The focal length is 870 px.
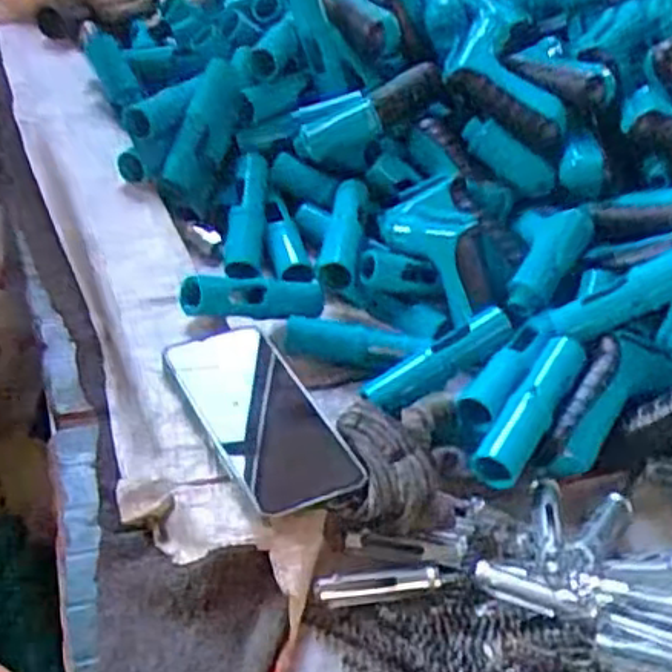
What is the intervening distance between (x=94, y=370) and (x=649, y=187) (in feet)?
1.498

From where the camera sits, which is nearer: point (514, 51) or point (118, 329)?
point (118, 329)

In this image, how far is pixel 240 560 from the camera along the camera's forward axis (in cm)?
49.2

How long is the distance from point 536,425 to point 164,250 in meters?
0.310

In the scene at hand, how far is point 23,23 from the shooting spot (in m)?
0.896

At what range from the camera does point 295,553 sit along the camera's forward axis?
0.497 m

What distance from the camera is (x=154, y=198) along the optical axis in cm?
73.4

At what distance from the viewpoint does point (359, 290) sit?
0.690 meters

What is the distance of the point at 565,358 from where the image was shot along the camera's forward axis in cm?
59.4

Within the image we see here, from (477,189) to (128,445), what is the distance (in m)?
0.347

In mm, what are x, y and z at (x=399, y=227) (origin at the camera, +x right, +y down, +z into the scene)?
(51, -87, 705)

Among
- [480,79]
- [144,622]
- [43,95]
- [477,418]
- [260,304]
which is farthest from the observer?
[43,95]

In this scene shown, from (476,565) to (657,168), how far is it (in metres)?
0.364

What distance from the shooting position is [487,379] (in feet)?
1.985

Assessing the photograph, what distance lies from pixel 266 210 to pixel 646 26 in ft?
1.185

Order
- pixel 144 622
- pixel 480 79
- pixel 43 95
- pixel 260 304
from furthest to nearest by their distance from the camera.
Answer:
pixel 43 95 > pixel 480 79 > pixel 260 304 > pixel 144 622

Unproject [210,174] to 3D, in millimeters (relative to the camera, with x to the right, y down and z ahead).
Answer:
(-108, -140, 754)

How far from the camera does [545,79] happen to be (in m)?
0.725

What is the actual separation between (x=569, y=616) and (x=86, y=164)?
20.60 inches

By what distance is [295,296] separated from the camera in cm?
67.9

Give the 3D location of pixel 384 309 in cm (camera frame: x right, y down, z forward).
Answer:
(3.8, -2.1, 69.5)

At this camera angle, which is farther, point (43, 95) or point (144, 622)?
point (43, 95)

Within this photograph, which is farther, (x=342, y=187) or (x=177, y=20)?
(x=177, y=20)
